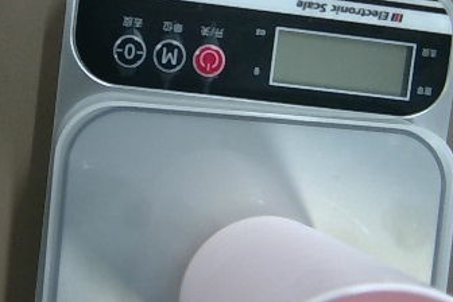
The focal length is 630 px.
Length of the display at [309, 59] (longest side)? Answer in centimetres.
The overall length of the display at [309, 59] works out to 5.4 centimetres.

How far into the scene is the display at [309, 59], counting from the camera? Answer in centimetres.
The display at [309, 59] appears at a camera distance of 23.2 centimetres.

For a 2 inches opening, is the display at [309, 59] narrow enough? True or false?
True.

